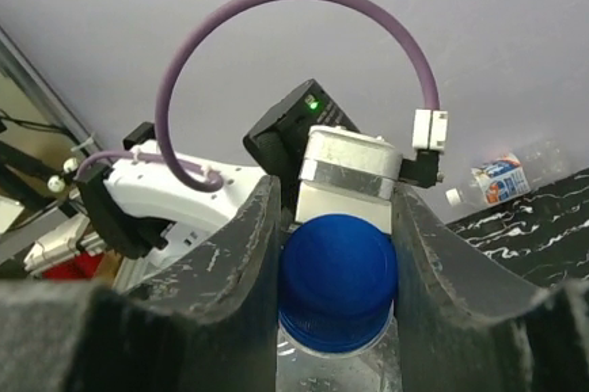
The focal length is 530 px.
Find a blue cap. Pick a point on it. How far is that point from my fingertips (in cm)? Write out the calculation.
Where the fingertips would meet: pixel (345, 195), depth: about 14.9 cm
Blue cap: pixel (338, 262), depth: about 12.3 cm
Forward = object depth - fingertip depth = 12.3 - 14.9 = -2.6 cm
Right of the fingertips: about -0.1 cm
Down from the fingertips: about 1.2 cm
Distance = sqrt(forward^2 + right^2 + down^2) = sqrt((-2.6)^2 + (-0.1)^2 + 1.2^2) = 2.9 cm
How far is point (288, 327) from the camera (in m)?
0.12
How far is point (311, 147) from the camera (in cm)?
23.6
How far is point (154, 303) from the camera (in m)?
0.07
